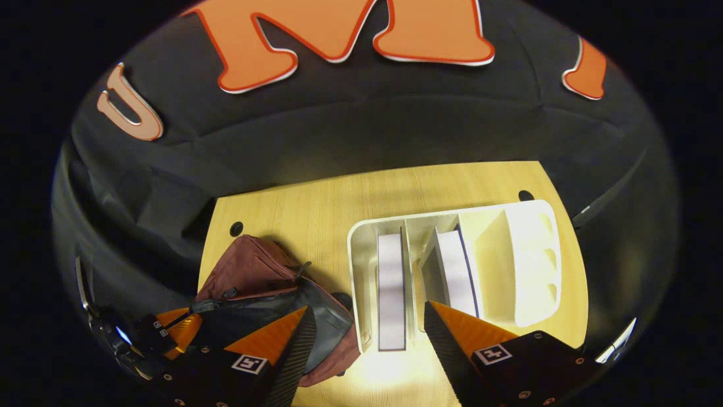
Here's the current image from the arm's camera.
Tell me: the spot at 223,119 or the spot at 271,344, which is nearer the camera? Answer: spot at 271,344
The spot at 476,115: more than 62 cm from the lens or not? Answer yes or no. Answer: No
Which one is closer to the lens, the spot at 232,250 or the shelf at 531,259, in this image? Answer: shelf at 531,259
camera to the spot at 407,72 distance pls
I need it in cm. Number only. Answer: 23.5
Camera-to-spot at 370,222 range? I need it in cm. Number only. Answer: 30.1
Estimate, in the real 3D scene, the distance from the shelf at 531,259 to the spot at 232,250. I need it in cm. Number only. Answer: 58.3
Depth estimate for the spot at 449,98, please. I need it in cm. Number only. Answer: 28.2
